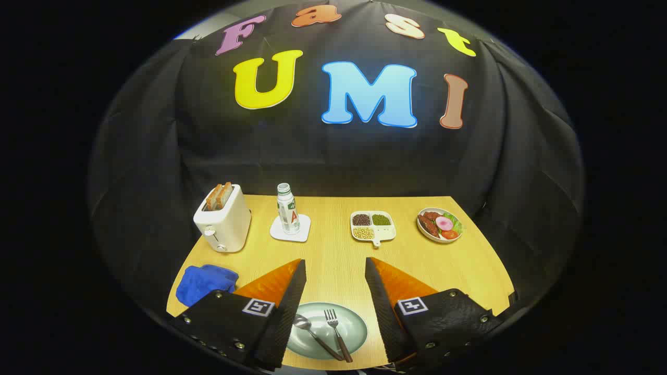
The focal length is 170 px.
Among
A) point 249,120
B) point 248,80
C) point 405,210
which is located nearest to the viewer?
point 248,80

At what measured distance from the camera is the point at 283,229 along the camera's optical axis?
1.565 feet

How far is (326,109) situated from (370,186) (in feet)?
1.204

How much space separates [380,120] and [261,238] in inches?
22.68

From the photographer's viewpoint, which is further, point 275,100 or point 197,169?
point 197,169

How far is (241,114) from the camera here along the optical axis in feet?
1.492

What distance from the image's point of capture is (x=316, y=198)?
666 millimetres

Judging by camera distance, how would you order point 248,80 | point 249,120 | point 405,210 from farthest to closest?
point 405,210 > point 249,120 > point 248,80

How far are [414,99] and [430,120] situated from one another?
0.109 m

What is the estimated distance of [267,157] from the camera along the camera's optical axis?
0.564 metres

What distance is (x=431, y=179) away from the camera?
0.637 meters

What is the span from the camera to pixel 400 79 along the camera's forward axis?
400 mm

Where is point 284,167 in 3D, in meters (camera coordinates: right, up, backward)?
(-0.199, 0.098, -0.593)

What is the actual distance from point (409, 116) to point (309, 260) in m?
0.598

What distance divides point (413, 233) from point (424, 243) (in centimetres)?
5.8

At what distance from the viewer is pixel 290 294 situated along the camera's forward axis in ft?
0.253

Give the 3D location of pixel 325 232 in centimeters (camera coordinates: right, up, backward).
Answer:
(-3.8, -14.8, -50.2)

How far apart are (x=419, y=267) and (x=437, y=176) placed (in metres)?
0.454

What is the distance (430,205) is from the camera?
0.639m

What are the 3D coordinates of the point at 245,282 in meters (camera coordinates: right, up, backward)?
(-0.230, -0.260, -0.304)

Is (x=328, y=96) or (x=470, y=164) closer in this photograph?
(x=328, y=96)

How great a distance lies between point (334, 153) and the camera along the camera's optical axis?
0.570 meters

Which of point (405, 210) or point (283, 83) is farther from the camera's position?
point (405, 210)
